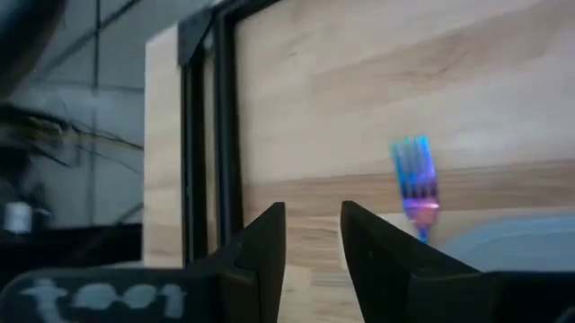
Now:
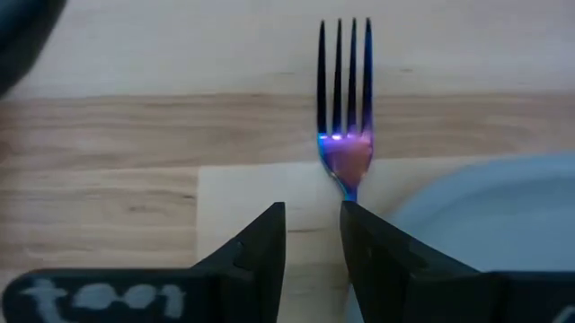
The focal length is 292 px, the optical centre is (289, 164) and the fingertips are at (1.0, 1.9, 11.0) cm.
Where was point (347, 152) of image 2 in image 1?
[419, 207]
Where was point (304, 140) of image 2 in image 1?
[395, 199]
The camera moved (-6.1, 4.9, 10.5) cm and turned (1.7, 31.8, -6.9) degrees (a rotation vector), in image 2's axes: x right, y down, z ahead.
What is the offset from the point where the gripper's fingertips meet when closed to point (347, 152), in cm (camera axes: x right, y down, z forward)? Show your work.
Match in image 1: (419, 207)
Lens distortion: small
Corrected for the turn = (419, 207) rotated by (-1.7, -31.8, 6.9) degrees = (243, 217)
Parallax in x = 243 - 347 = -104 px
Pixels from centre = 243 - 289 = -46 px
Depth = (focal length × move right - pixels from centre × move ahead) / parallax = (292 × (-6.1) - (-46) × 10.5) / (-104) = (-1781.2 - (-483)) / (-104) = -1298.2 / (-104) = 12.5 cm
Right of the camera = (x - centre x) × depth / focal length = (347 - 289) × 12.5 / 292 = 2.5 cm
Down from the camera = (y - centre y) × depth / focal length = (152 - 164) × 12.5 / 292 = -0.5 cm
Offset = (right, down, depth) - fingertips = (2.5, -0.5, 12.5) - (1.0, 1.9, 11.0) = (1.5, -2.4, 1.5) cm
Is that point where the fingertips would close? no
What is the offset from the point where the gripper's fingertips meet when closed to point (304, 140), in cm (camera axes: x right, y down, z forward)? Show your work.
Match in image 1: (395, 199)
Lens distortion: small
Corrected for the turn = (395, 199) rotated by (-1.7, -31.8, 6.9) degrees = (223, 209)
Parallax in x = 223 - 304 = -81 px
Pixels from centre = 223 - 289 = -66 px
Depth = (focal length × move right - pixels from centre × move ahead) / parallax = (292 × (-6.1) - (-66) × 10.5) / (-81) = (-1781.2 - (-693)) / (-81) = -1088.2 / (-81) = 13.4 cm
Right of the camera = (x - centre x) × depth / focal length = (304 - 289) × 13.4 / 292 = 0.7 cm
Down from the camera = (y - centre y) × depth / focal length = (140 - 164) × 13.4 / 292 = -1.1 cm
Offset = (right, down, depth) - fingertips = (0.7, -1.1, 13.4) - (1.0, 1.9, 11.0) = (-0.3, -3.0, 2.4) cm
Is that point where the fingertips would close? no
